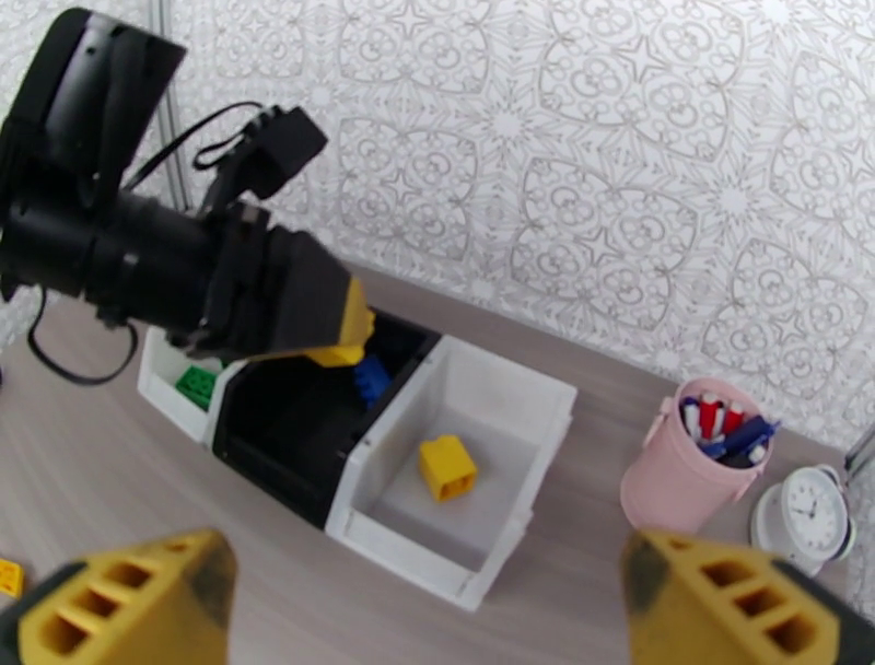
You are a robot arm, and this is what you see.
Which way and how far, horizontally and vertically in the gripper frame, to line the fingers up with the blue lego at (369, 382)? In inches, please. In gripper coordinates, pointing the fingers straight at the blue lego at (369, 382) calls for a shift of 2.3 in left and 5.5 in down.
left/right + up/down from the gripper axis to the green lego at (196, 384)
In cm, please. The sideways and vertical offset from the gripper's axis to the green lego at (196, 384) is 23.0 cm left and 13.7 cm down.
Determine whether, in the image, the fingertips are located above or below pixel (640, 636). The fingertips appear above pixel (640, 636) in the image.
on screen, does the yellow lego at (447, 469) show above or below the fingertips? In the image, the yellow lego at (447, 469) is above the fingertips.
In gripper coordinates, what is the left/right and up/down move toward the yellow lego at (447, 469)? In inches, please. It's 0.4 in right and 6.3 in down in the gripper's frame.
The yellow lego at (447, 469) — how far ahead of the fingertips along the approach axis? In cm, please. Looks like 19.8 cm.
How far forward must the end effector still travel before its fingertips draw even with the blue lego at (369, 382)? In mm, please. 287 mm more.
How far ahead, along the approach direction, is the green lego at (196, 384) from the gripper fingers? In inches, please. 10.8 in in the pointing direction.
